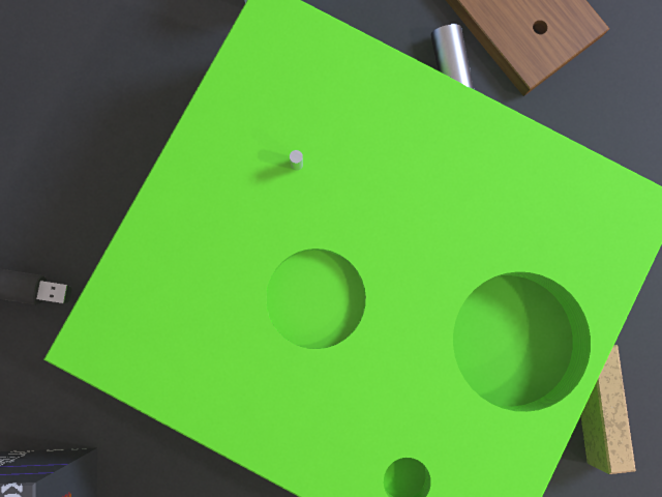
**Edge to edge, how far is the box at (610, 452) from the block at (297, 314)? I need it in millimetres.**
9

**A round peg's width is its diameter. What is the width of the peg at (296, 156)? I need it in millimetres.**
5

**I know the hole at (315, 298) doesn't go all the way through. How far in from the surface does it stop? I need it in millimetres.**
6

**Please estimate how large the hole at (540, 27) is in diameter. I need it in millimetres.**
7

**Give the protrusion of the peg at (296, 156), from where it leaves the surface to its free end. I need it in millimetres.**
12

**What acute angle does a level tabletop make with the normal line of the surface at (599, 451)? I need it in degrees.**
0

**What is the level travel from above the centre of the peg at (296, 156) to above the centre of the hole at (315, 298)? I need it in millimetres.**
49

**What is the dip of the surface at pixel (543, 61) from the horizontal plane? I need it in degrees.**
0

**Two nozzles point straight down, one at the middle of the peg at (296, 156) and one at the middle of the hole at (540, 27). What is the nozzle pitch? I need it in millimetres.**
135

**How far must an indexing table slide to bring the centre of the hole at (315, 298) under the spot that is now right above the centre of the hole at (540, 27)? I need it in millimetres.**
163

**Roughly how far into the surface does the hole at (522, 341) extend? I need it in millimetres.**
18

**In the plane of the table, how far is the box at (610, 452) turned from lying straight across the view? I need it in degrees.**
84

